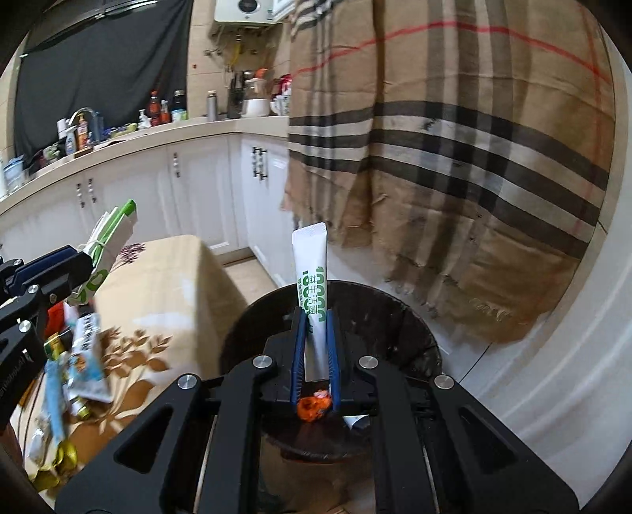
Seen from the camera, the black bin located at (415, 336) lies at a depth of 12.5 in.
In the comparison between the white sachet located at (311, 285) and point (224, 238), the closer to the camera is the white sachet located at (311, 285).
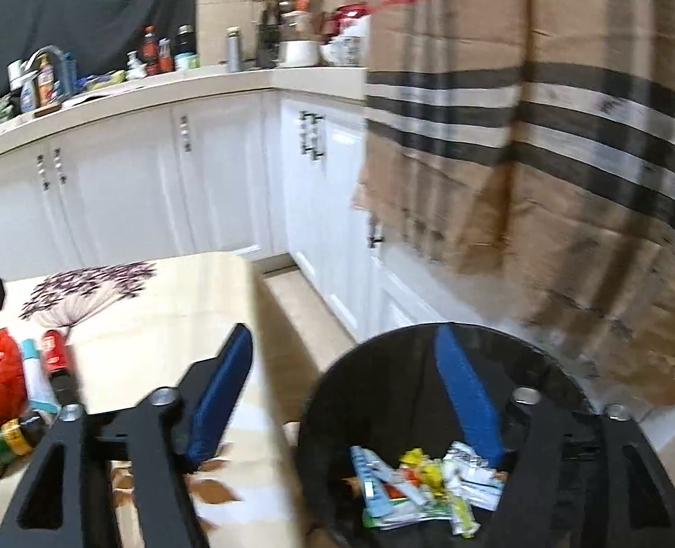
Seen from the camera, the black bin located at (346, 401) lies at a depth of 12.9 in.
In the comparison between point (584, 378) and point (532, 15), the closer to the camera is point (532, 15).
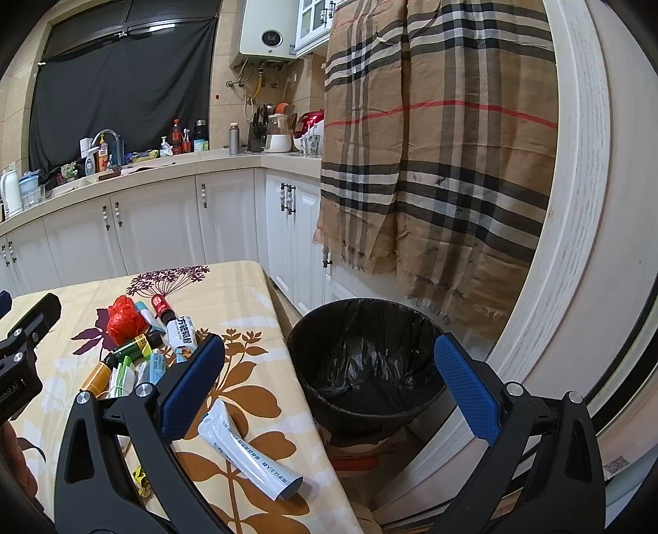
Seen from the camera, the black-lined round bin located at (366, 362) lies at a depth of 19.3 in.
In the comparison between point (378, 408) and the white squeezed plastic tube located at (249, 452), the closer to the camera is the white squeezed plastic tube located at (249, 452).
